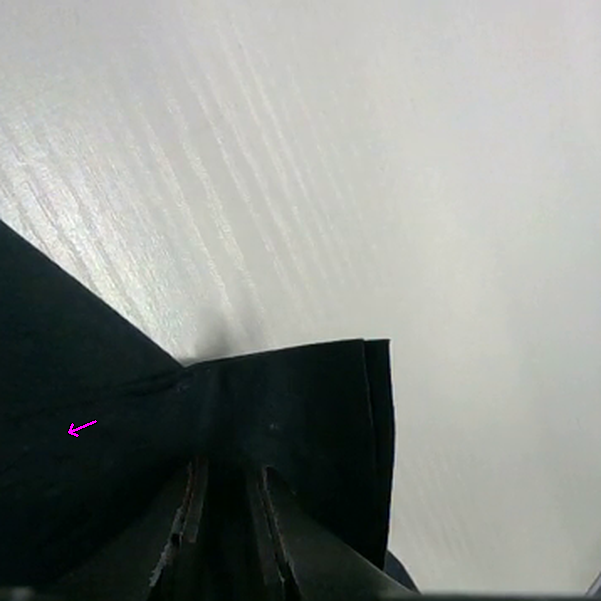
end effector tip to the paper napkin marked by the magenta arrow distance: 3.7 cm
